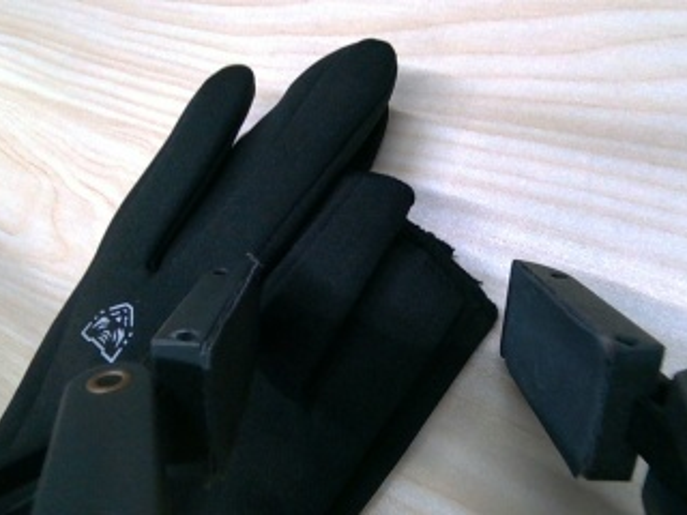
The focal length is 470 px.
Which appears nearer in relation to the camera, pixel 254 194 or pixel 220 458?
pixel 220 458

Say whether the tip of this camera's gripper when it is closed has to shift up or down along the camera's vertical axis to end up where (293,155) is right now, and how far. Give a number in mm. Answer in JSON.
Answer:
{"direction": "up", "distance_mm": 32}

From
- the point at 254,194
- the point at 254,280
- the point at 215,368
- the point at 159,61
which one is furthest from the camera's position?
the point at 159,61

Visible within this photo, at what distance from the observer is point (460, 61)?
5.72 inches

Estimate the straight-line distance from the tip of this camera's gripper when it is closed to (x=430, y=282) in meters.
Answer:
0.014

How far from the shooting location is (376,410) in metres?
0.112

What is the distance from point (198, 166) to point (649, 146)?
11.6 cm

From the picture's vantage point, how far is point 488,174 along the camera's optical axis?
0.129 meters

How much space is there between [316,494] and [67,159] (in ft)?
0.542

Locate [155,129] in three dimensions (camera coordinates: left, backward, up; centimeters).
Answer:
(7.3, -17.9, 4.9)

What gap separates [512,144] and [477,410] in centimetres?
7.2

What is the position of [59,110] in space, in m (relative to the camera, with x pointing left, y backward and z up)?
(0.126, -0.204, 0.065)

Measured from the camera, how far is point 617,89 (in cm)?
12.6

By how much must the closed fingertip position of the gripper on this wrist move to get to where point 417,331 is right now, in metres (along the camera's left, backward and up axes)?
(-0.011, -0.002, -0.012)

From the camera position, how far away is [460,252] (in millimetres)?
125

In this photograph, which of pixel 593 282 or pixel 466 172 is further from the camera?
pixel 466 172

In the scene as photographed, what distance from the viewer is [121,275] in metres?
0.129

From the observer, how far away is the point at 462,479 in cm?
10.6

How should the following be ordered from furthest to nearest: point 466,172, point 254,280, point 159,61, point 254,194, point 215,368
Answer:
point 159,61 → point 466,172 → point 254,194 → point 254,280 → point 215,368

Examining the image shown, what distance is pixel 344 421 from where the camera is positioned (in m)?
0.112

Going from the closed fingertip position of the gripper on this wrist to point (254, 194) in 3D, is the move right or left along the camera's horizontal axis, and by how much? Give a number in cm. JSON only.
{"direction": "left", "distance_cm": 2.8}

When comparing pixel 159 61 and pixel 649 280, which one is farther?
pixel 159 61

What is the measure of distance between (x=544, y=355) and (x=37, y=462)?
0.257 ft

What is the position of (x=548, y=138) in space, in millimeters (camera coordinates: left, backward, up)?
(-56, -128, 32)

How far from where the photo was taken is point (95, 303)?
12.1cm

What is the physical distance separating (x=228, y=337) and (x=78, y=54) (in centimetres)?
20.6

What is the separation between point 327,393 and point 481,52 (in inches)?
4.39
